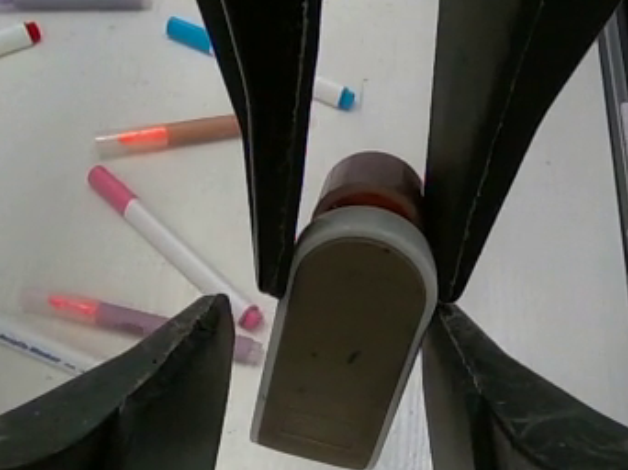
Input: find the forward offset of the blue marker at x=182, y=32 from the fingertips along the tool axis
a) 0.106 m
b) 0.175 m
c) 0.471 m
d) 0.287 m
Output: d
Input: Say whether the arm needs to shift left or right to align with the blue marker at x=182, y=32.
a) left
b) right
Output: a
